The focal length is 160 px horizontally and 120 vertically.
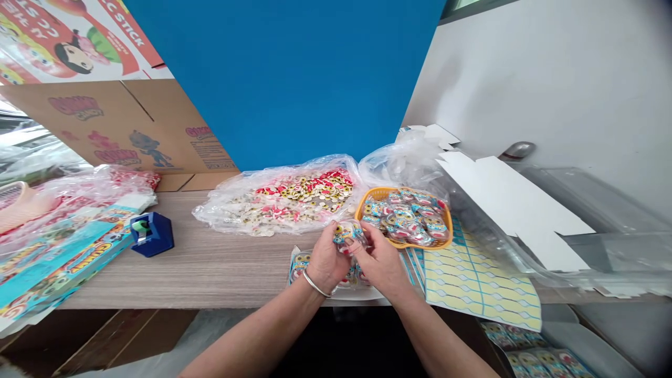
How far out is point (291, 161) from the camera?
60.0 cm

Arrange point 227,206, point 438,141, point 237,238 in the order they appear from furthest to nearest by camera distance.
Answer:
point 438,141, point 227,206, point 237,238

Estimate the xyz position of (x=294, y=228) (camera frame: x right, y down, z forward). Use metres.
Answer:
(-0.111, 0.162, 0.502)

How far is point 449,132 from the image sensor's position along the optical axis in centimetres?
101.9

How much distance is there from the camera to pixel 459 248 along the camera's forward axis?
459 millimetres

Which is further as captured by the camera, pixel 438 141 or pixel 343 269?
pixel 438 141

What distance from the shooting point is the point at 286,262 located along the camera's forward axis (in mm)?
436

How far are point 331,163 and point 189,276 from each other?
1.892 feet

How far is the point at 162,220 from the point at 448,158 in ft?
3.295

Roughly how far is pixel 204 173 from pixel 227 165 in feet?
0.417

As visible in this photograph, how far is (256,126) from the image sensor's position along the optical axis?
507mm

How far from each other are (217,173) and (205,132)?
0.237 metres

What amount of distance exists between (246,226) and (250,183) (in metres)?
0.213

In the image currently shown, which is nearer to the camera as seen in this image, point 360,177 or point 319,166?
point 360,177

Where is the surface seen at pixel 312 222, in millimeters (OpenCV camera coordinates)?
(-58, 141, 509)

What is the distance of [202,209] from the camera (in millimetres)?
507

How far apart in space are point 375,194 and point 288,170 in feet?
1.090

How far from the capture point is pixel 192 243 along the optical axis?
484mm

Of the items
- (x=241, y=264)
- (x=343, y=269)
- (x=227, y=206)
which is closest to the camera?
(x=343, y=269)

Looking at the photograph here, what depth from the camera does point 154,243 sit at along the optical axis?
440 millimetres

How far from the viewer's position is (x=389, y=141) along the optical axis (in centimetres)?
55.8

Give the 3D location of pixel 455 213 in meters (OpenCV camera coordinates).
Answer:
(0.410, 0.109, 0.538)
